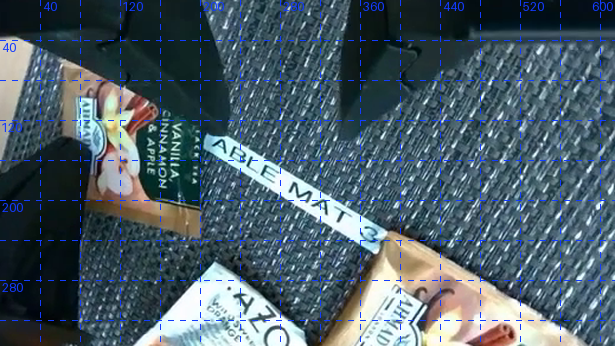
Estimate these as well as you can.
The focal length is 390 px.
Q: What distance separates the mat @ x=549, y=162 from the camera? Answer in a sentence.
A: The camera depth at the mat @ x=549, y=162 is 4.6 inches.
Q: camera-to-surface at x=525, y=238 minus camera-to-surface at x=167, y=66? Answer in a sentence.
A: Taking the surface at x=167, y=66 as the reference, the surface at x=525, y=238 is farther away by 1.9 inches.
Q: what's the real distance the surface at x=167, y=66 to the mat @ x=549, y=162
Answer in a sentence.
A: A string stretched from the surface at x=167, y=66 to the mat @ x=549, y=162 would measure 4.4 inches.
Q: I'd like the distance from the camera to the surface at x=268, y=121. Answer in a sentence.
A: The surface at x=268, y=121 has a depth from the camera of 5.9 inches.
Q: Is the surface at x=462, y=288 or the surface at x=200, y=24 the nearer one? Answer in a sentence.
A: Between the surface at x=462, y=288 and the surface at x=200, y=24, the lens is nearest to the surface at x=200, y=24.
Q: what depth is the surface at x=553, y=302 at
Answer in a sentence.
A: The surface at x=553, y=302 appears at a camera distance of 4.7 inches.
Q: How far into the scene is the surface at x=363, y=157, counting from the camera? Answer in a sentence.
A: Seen from the camera, the surface at x=363, y=157 lies at a depth of 5.4 inches.
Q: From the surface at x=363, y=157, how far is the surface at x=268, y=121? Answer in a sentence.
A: The distance from the surface at x=363, y=157 to the surface at x=268, y=121 is 1.6 inches.
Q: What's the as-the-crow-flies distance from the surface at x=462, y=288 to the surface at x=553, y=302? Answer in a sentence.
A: Between the surface at x=462, y=288 and the surface at x=553, y=302, the distance is 1.1 inches.
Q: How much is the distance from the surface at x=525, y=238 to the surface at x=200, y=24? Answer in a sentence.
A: The distance of the surface at x=525, y=238 from the surface at x=200, y=24 is about 4.5 inches.
